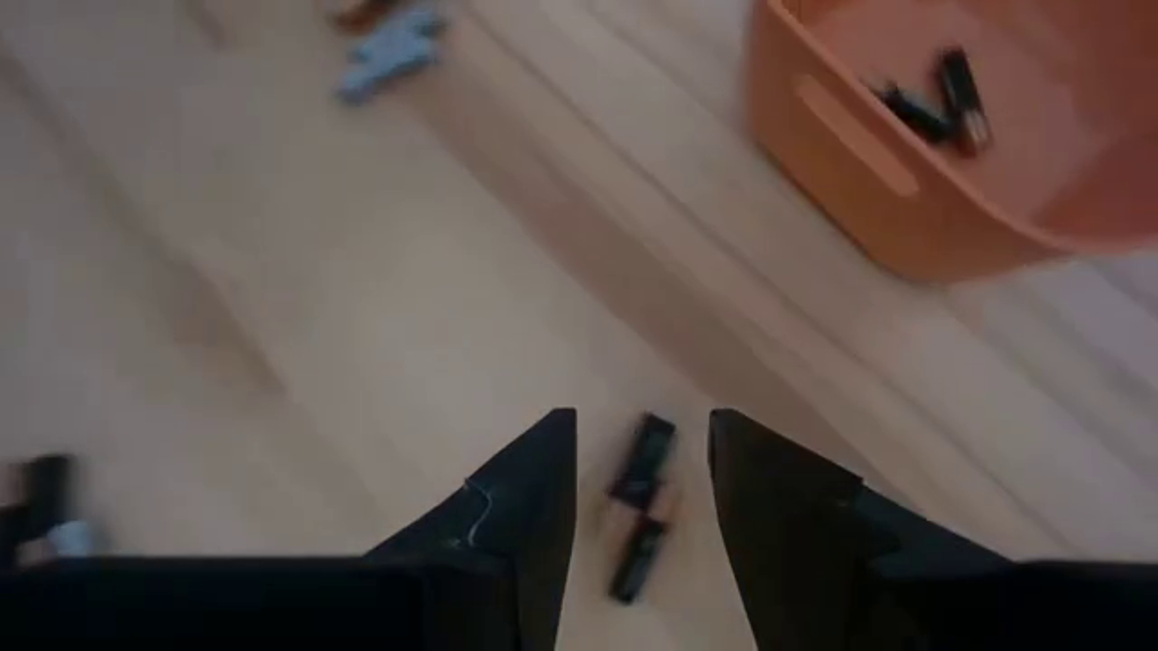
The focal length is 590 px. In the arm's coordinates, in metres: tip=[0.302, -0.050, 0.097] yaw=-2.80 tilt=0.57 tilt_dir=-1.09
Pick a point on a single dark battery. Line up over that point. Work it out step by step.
Single dark battery: at (645, 460)
Going straight down, the gripper lands at: (637, 439)
Error right in the picture ≈ 0.003 m
Error up in the picture ≈ -0.007 m
Picture right, in the arm's axes = (cos(yaw), sin(yaw)) = (cos(-2.80), sin(-2.80)) = (-0.942, -0.335)
Picture up, in the arm's axes = (-sin(yaw), cos(yaw)) = (0.335, -0.942)
Move = error right × picture right + error up × picture up = 0.003 × (-0.942, -0.335) + (-0.007) × (0.335, -0.942) = (-0.005, 0.006) m
Target = tip + move = (0.302, -0.050) + (-0.005, 0.006) = (0.297, -0.044) m
Distance to move = √((-0.005)² + 0.006²) = 0.008 m
Lined up before moving (within 0.02 m)? 0.008 < 0.02, so yes
